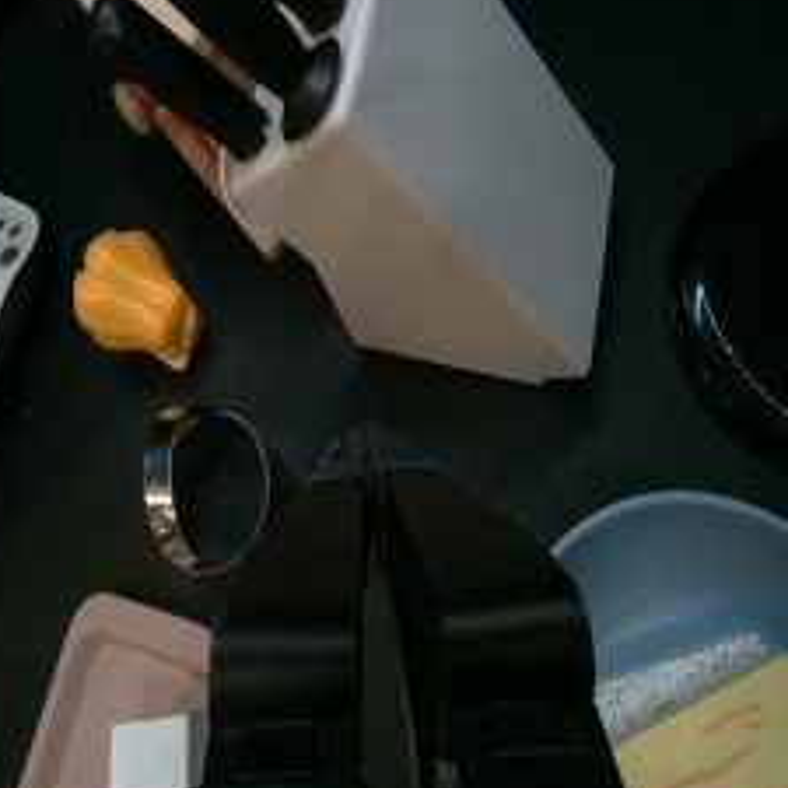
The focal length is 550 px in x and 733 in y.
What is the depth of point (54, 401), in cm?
32.0
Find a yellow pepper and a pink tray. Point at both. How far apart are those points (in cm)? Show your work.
Yellow pepper: pixel (127, 295), depth ~ 27.8 cm
Pink tray: pixel (120, 660), depth ~ 26.0 cm
Difference in the image plane ~ 13.2 cm
Depth difference = 27.8 - 26.0 = 1.8 cm
Straight-line distance = sqrt(difference in the image plane**2 + depth difference**2) = sqrt(13.2**2 + 1.8**2) = 13.3 cm
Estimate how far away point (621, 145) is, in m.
0.26
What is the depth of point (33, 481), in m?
0.31
